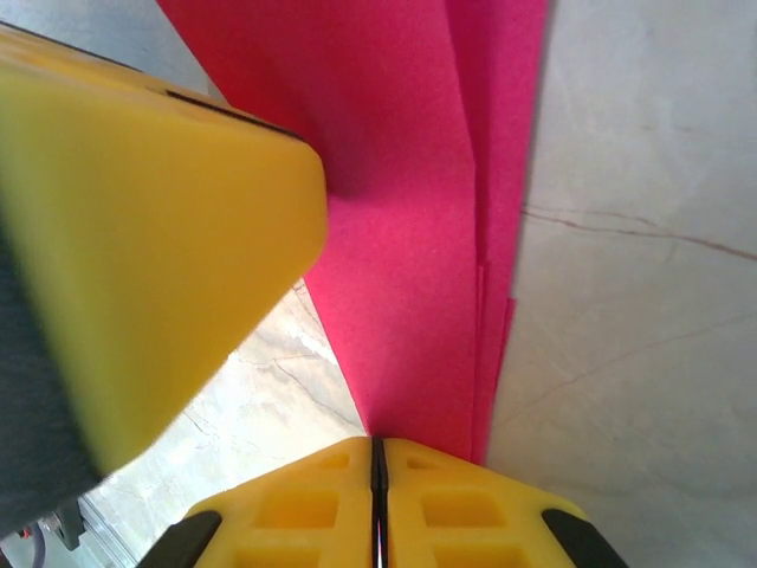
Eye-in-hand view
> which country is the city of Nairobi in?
Nairobi is in Kenya.
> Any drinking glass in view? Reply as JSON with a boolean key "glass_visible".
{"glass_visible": false}
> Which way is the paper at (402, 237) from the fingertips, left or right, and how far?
0.003 m right
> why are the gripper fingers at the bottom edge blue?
They aren't blue, the gripper fingers at the bottom are yellow-orange.
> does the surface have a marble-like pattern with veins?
Yes, it's a pale marbled surface with brownish veins.
